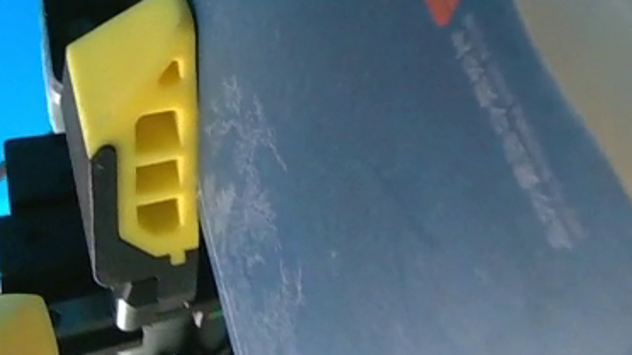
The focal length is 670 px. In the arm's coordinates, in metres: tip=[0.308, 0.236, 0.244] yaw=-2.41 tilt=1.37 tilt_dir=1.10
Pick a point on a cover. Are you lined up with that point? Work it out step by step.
Cover: pixel (384, 107)
Spot straight below the gripper: (381, 326)
Gap right in the picture: about -0.016 m
Gap up in the picture: about 0.029 m
Picture right, in the arm's axes = (cos(yaw), sin(yaw)) = (cos(-2.41), sin(-2.41)) = (-0.744, -0.668)
Picture up, in the arm's axes = (-sin(yaw), cos(yaw)) = (0.668, -0.744)
Move = gap right * picture right + gap up * picture up = -0.016 * (-0.744, -0.668) + 0.029 * (0.668, -0.744) = (0.031, -0.011) m
Goal = tip + move = (0.308, 0.236) + (0.031, -0.011) = (0.339, 0.225) m
Length of the move = sqrt(0.031^2 + (-0.011)^2) = 0.033 m
Lined up (within 0.02 m)? 0.033 >= 0.02, so no
